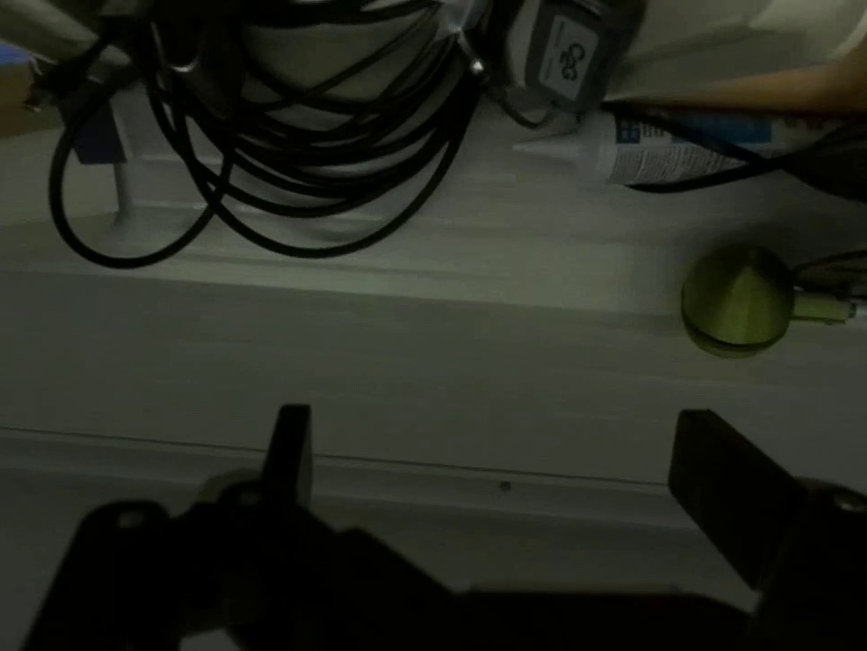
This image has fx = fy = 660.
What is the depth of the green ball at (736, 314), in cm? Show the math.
Real size ≈ 6.3 cm
Opposite edges: (736, 243), (736, 353)
Size in pixels = 353 - 243 = 110 px
Distance = focal length * real size / size in pixels = 660 * 6.3 / 110 = 37.8 cm
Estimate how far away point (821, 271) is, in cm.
35.8
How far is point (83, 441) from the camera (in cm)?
46.6
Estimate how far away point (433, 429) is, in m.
0.449
